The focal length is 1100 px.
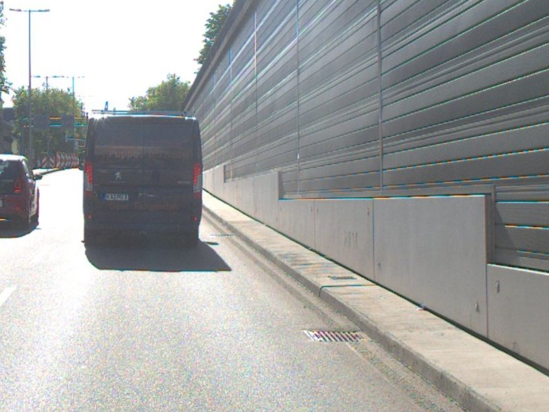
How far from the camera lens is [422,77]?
428 inches

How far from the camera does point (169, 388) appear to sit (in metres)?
7.51

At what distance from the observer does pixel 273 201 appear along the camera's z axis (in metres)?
21.8

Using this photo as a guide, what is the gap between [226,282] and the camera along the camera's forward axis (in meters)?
13.9

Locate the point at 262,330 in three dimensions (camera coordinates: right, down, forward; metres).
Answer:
(-0.12, 1.08, 10.22)

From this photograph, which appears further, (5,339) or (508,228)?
(5,339)

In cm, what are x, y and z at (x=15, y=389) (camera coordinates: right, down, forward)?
(-173, 117, 729)

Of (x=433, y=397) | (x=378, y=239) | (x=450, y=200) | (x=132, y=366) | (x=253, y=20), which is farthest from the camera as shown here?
(x=253, y=20)

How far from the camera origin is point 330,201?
50.8 feet

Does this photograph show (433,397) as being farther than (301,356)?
No

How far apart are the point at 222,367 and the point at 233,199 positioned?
21837mm

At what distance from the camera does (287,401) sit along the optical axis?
733 cm

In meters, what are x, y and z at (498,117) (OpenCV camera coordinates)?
(1.70, -0.65, 8.70)

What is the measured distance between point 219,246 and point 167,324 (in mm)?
9144

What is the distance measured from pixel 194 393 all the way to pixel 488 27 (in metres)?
3.68

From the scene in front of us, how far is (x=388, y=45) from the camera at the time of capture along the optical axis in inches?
486

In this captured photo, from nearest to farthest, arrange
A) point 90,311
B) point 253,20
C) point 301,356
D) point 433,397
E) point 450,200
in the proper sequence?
1. point 433,397
2. point 301,356
3. point 450,200
4. point 90,311
5. point 253,20

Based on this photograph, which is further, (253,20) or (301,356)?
(253,20)

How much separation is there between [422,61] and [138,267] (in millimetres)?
6093

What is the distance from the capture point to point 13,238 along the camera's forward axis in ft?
66.0

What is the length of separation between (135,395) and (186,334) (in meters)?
2.52

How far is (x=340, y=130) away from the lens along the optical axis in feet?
49.9

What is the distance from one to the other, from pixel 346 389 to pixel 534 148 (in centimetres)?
208
